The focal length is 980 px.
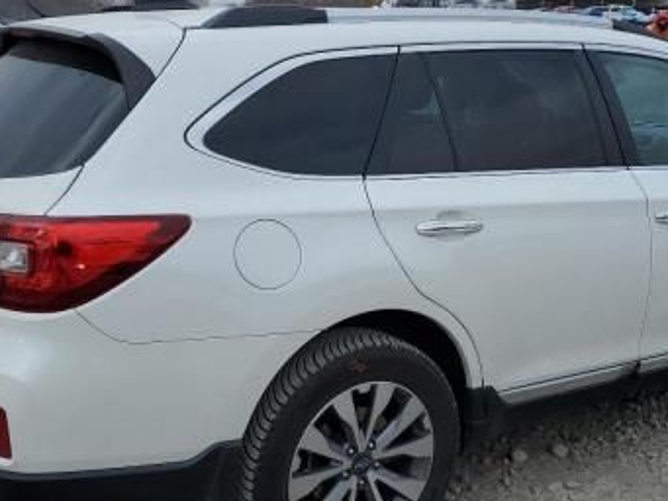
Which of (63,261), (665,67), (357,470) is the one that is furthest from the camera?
(665,67)

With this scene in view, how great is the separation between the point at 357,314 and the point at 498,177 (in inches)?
28.9

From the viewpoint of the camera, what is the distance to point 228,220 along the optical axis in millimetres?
2684

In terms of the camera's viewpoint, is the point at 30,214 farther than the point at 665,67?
No

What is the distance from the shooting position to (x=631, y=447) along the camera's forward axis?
4.07 m

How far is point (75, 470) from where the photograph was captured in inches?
103

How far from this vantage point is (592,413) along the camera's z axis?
440 cm

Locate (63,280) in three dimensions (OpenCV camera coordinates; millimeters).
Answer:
(-676, 78, 2529)

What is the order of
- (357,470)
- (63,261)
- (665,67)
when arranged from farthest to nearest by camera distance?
(665,67) > (357,470) > (63,261)

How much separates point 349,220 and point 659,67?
1732 millimetres

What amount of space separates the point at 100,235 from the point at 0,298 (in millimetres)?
310

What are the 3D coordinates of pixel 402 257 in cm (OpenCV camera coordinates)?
(21, 2, 295)

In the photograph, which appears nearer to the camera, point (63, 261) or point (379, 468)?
point (63, 261)

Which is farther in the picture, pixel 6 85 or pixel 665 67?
pixel 665 67

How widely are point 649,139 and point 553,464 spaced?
1366 millimetres

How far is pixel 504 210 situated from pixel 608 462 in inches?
55.0

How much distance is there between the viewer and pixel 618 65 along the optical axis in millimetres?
3711

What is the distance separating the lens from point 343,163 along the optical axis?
297 cm

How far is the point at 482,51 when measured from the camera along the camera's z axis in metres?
3.38

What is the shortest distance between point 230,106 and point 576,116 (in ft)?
4.50

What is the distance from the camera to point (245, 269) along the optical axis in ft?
8.83

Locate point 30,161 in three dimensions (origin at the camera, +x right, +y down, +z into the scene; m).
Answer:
(-0.83, -0.24, 2.79)

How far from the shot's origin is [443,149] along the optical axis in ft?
10.4
